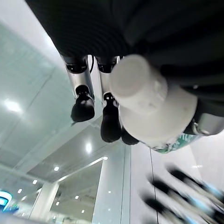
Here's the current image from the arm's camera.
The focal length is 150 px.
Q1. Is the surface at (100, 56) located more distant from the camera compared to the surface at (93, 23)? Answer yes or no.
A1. yes

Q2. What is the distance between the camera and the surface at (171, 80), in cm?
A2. 6.4 cm

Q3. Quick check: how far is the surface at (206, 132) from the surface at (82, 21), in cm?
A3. 8.8 cm

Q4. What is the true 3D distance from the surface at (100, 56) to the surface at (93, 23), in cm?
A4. 2.5 cm

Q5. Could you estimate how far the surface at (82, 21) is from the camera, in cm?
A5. 6.6 cm

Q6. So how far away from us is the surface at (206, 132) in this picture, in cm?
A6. 8.4 cm

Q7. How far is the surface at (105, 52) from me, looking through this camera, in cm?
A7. 8.6 cm

